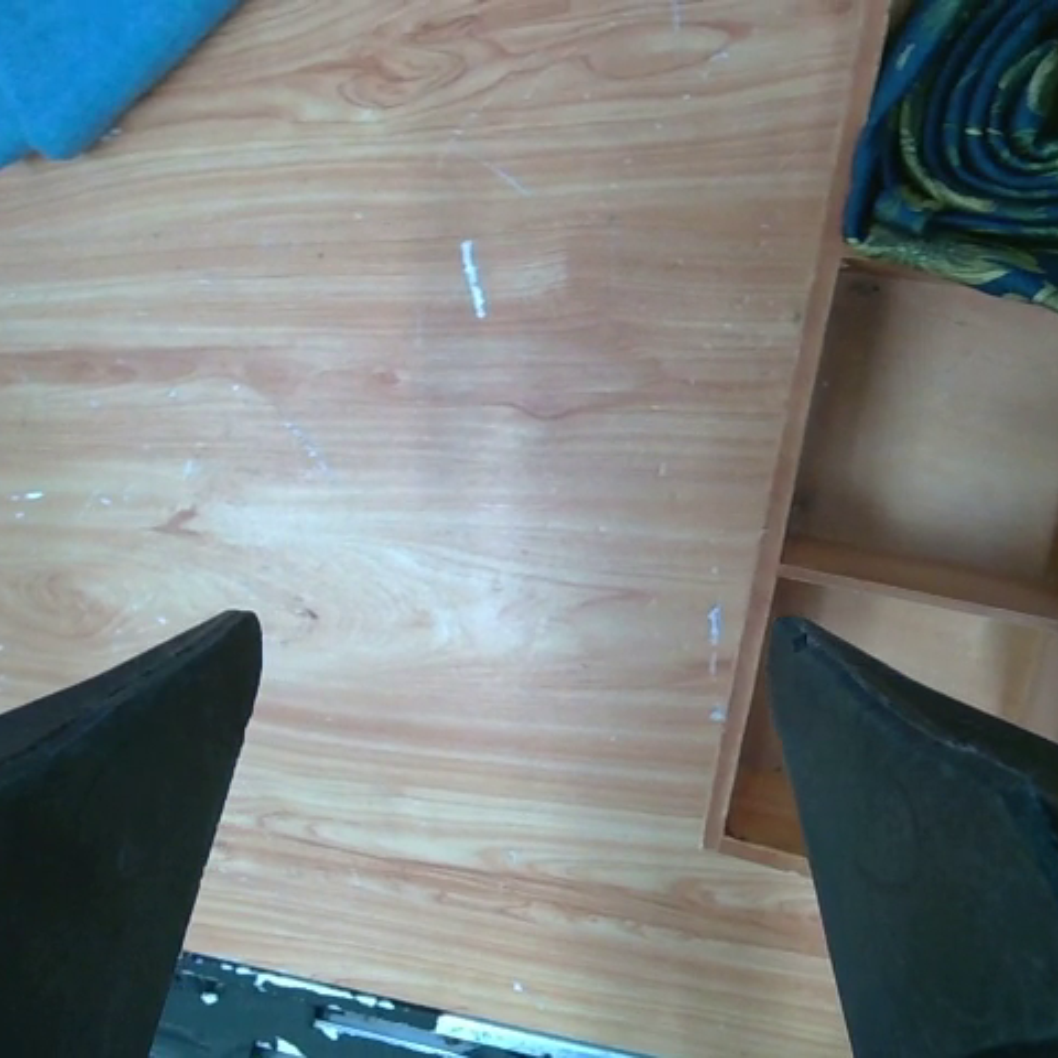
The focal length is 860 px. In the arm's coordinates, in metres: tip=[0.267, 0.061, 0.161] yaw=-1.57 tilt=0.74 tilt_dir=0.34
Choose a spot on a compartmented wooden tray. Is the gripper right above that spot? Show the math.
Compartmented wooden tray: at (1017, 490)
Where the gripper would land: (653, 507)
Gap right in the image ≈ 0.109 m
Gap up in the image ≈ 0.012 m
Image right, in the arm's axes = (cos(yaw), sin(yaw)) = (cos(-1.57), sin(-1.57)) = (0.001, -1.000)
Image up, in the arm's axes = (-sin(yaw), cos(yaw)) = (1.000, 0.001)
Move = gap right × image right + gap up × image up = 0.109 × (0.001, -1.000) + 0.012 × (1.000, 0.001) = (0.012, -0.109) m
Target = tip + move = (0.267, 0.061) + (0.012, -0.109) = (0.279, -0.048) m
Length of the move = √(0.012² + (-0.109)²) = 0.110 m
Lined up (within 0.02 m)? 0.110 ≥ 0.02, so no
